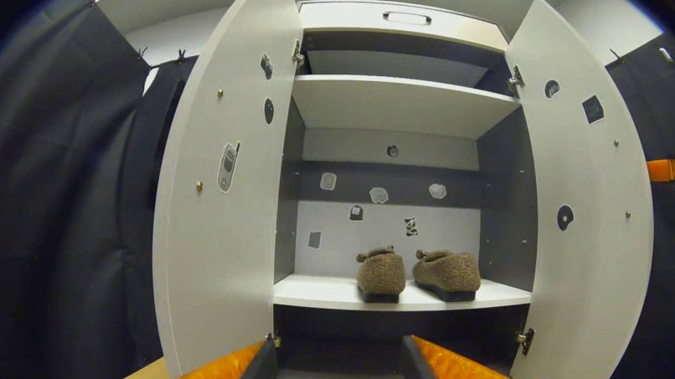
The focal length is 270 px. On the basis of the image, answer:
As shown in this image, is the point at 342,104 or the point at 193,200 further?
the point at 342,104

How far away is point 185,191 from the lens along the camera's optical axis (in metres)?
0.191

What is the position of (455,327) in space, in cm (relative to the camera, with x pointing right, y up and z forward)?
(36.0, -46.2, 65.1)

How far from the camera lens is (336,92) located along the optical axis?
57.1 cm

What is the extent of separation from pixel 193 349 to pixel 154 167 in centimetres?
106.7

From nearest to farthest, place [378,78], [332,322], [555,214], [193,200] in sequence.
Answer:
[193,200] → [555,214] → [378,78] → [332,322]

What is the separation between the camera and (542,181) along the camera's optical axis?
1.333 feet

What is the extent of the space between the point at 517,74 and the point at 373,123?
413mm

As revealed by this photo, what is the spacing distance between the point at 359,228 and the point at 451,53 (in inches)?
23.60

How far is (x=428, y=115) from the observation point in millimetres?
630

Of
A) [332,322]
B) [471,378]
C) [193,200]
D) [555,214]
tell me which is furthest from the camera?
[332,322]

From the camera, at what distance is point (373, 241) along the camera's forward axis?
697 millimetres

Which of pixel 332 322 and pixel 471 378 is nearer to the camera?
pixel 471 378

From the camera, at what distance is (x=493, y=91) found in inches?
23.42

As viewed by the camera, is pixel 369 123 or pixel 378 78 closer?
pixel 378 78

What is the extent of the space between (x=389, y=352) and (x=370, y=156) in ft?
2.009

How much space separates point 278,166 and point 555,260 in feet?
1.695

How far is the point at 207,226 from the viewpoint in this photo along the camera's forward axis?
8.74 inches

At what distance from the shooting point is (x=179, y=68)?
44.90 inches

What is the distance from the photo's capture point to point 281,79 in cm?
42.7

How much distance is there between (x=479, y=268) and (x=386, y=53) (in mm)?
720

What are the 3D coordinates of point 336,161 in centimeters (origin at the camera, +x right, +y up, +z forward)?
(-0.3, 9.0, 73.8)

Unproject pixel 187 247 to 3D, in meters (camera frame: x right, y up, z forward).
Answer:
(-0.122, -0.050, 0.189)
